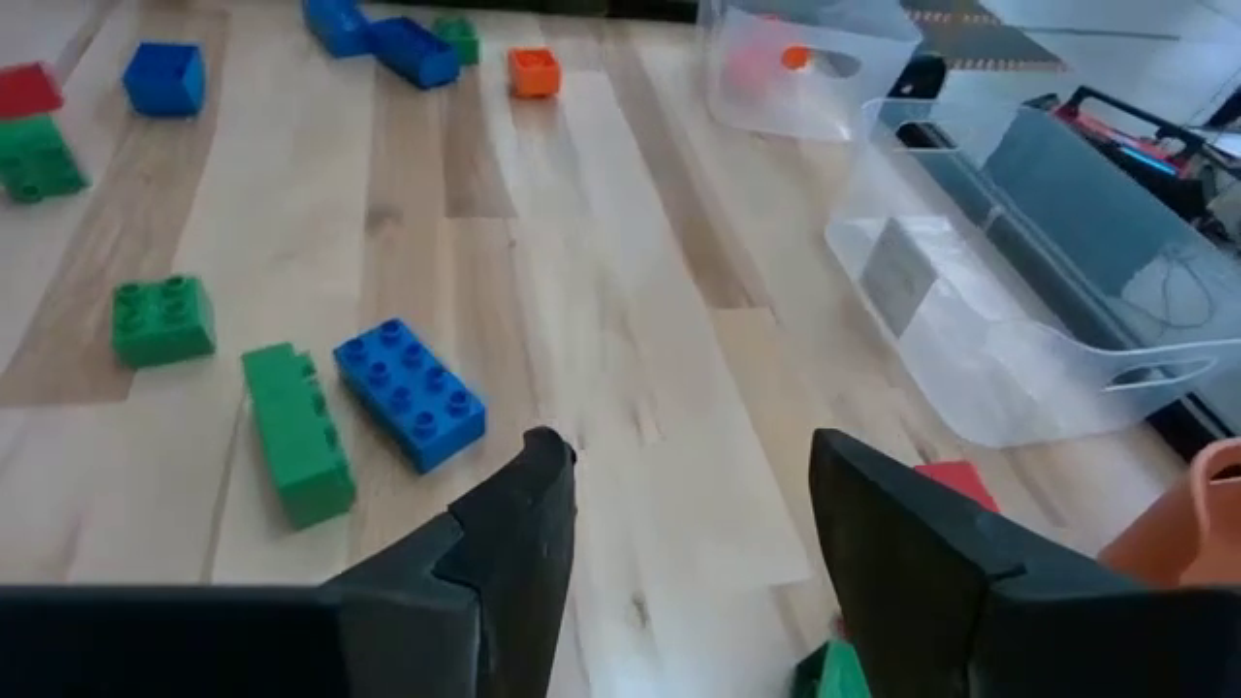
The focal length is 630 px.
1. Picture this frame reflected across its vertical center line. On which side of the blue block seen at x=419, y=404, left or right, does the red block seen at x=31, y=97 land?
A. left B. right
B.
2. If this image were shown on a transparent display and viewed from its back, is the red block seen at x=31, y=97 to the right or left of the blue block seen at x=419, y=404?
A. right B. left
A.
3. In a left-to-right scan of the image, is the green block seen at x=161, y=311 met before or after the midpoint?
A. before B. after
A.
